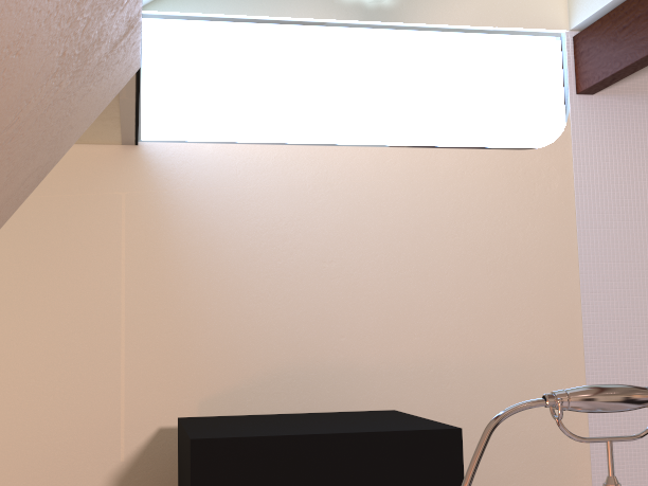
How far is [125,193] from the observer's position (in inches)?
158

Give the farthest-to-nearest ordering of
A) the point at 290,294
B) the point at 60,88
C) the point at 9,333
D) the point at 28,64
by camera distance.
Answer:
the point at 290,294 > the point at 9,333 > the point at 60,88 > the point at 28,64

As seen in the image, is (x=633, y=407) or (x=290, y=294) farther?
(x=290, y=294)

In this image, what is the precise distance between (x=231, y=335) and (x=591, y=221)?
177cm

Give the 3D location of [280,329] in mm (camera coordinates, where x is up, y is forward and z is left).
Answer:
(-378, 4080, 191)

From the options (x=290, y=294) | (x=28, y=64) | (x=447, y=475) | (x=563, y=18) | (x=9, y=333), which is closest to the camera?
(x=28, y=64)

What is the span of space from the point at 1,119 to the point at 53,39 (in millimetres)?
119

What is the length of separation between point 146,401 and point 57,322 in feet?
1.63

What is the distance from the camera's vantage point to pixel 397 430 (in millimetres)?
3014

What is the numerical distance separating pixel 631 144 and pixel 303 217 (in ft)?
5.43

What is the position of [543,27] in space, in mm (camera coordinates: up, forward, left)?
(1042, 4532, -1060)

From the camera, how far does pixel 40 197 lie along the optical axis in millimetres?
3940

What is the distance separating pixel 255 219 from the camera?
4.11 meters

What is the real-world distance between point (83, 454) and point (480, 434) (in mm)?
1728

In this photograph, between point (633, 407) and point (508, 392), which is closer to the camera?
point (633, 407)

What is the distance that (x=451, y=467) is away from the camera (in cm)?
303

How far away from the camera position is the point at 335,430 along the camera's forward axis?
305cm

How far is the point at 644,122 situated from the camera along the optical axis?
456cm

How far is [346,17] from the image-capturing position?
14.2 ft

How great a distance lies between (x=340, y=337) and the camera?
4.13 meters

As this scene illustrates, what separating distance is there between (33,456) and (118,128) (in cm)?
138

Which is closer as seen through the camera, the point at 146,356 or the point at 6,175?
the point at 6,175

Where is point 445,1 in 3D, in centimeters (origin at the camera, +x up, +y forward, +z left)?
(115, 445, -58)
